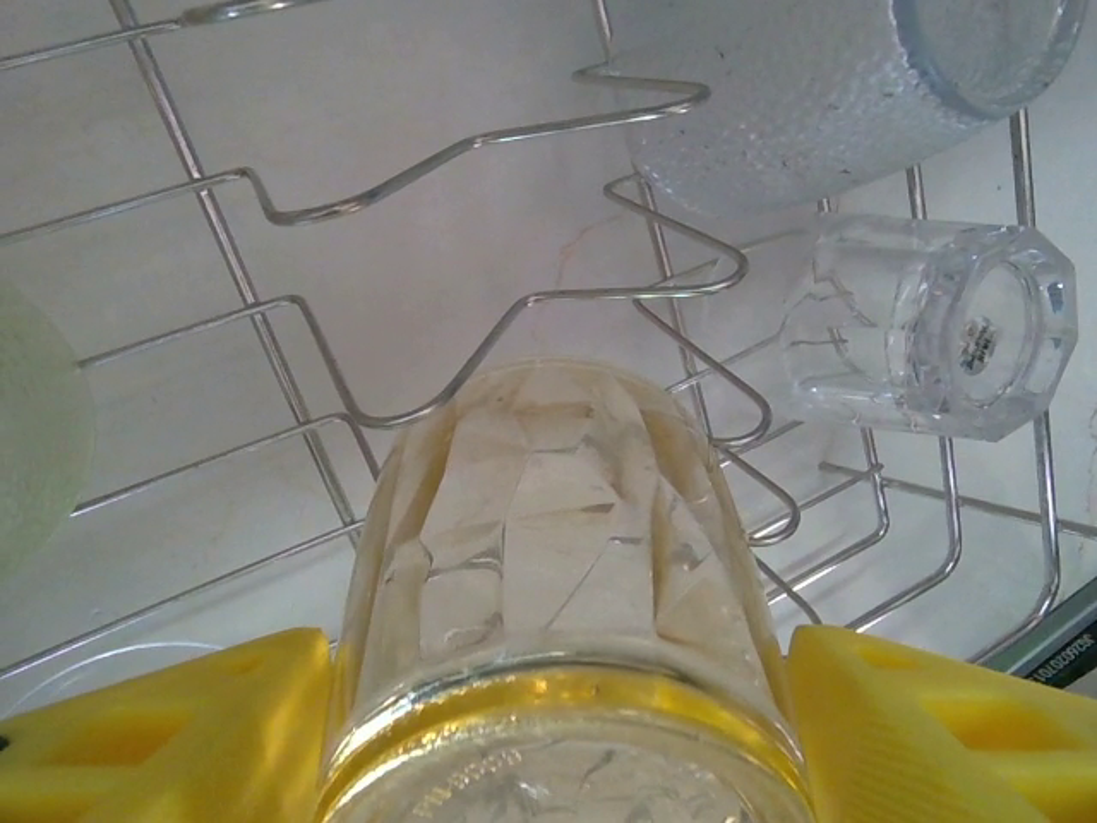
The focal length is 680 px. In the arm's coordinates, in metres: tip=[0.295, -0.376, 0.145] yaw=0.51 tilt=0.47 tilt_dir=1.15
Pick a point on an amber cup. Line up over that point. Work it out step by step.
Amber cup: at (549, 566)
Spot straight below the gripper: (560, 661)
Gap right in the image ≈ -0.004 m
Gap up in the image ≈ 0.017 m
Image right, in the arm's axes = (cos(yaw), sin(yaw)) = (cos(0.51), sin(0.51)) = (0.873, 0.488)
Image up, in the arm's axes = (-sin(yaw), cos(yaw)) = (-0.488, 0.873)
Move = gap right × image right + gap up × image up = -0.004 × (0.873, 0.488) + 0.017 × (-0.488, 0.873) = (-0.012, 0.013) m
Target = tip + move = (0.295, -0.376) + (-0.012, 0.013) = (0.283, -0.363) m
Length of the move = √((-0.012)² + 0.013²) = 0.018 m
Already lined up (within 0.02 m)? 0.018 < 0.02, so yes
